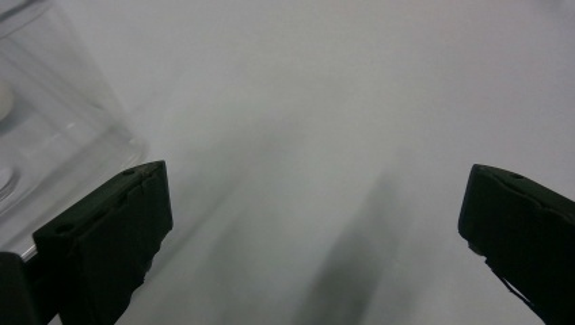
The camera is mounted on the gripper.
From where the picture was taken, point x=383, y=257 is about 0.13 metres away.
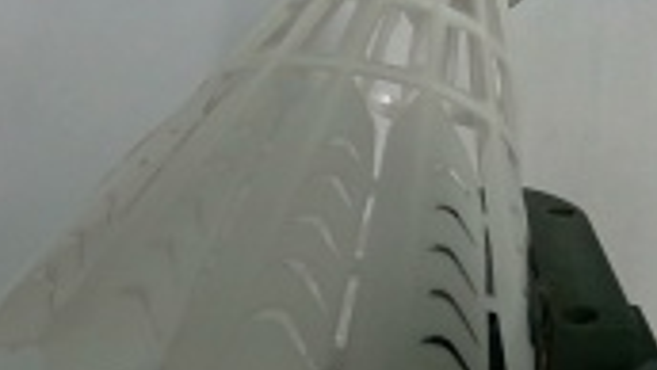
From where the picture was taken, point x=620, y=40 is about 0.18 metres away.
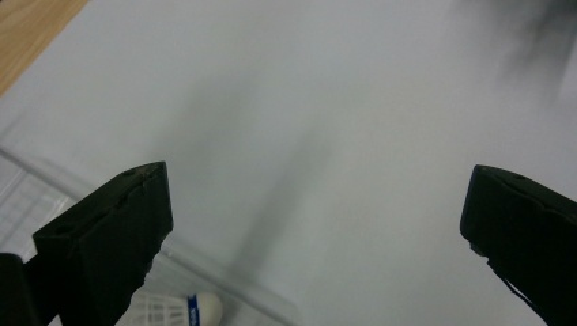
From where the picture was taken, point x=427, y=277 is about 0.23 metres away.
